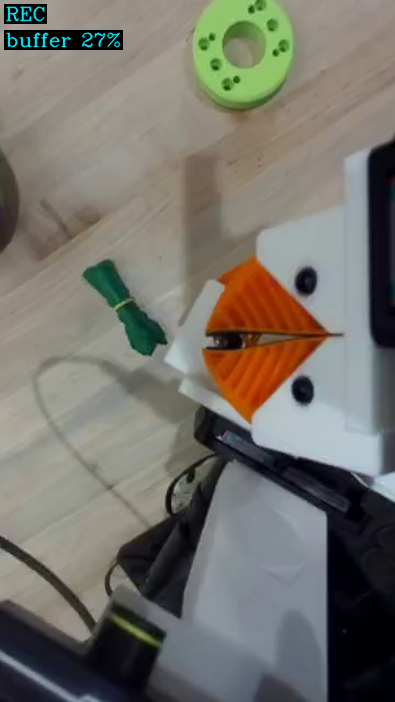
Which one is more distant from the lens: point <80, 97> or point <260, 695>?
point <80, 97>
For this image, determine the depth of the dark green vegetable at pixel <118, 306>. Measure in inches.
approximately 14.6 inches
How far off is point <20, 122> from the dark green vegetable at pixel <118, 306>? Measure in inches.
approximately 7.6 inches
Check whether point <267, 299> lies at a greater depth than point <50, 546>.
nope
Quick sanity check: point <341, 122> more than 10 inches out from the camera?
yep
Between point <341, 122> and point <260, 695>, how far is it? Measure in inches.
approximately 16.6 inches
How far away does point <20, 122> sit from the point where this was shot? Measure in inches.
approximately 14.6 inches
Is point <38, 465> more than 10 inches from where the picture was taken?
yep
